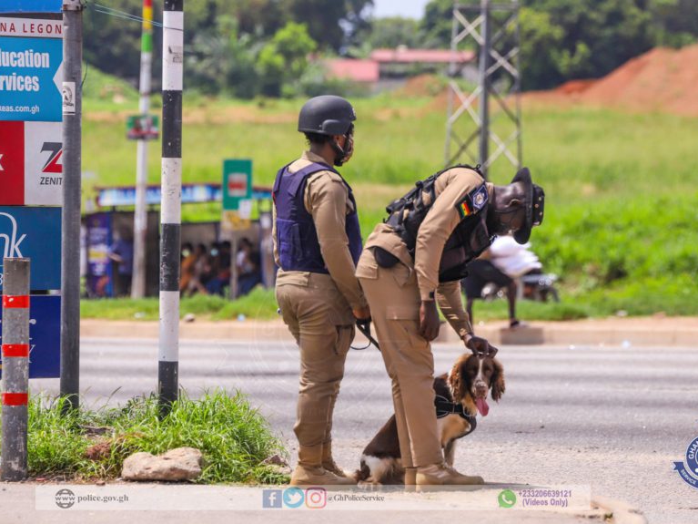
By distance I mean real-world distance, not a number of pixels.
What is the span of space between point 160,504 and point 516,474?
3.61 meters

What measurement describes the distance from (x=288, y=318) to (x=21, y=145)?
140 inches

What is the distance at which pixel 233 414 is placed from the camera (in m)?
13.3

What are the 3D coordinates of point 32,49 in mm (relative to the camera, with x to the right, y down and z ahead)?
(-2033, -1361, 14736)

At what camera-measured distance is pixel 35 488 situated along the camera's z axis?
1189cm

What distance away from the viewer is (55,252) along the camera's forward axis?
583 inches

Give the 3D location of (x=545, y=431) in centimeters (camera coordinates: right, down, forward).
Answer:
(146, 126, 1713)

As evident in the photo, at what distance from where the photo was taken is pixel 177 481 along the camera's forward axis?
12229 millimetres

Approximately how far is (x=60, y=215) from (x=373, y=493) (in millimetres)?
4106

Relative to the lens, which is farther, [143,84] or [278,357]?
[143,84]

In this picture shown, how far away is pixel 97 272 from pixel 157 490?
36020mm

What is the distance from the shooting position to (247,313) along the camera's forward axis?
1391 inches

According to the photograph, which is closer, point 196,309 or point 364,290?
point 364,290

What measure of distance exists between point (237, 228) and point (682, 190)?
32806mm

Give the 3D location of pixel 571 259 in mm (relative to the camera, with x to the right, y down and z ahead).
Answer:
(4829, -59, 50113)

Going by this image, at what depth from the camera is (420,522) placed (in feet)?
33.7

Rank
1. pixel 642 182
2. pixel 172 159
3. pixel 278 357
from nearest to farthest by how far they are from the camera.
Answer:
pixel 172 159 < pixel 278 357 < pixel 642 182

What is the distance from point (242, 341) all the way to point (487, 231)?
2093 cm

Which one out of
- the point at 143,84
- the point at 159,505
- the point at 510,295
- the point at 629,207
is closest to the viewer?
the point at 159,505

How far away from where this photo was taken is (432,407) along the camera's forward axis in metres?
11.5

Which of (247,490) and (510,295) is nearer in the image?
(247,490)

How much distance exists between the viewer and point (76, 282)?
13.9 metres

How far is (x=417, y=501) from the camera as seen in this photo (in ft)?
36.4
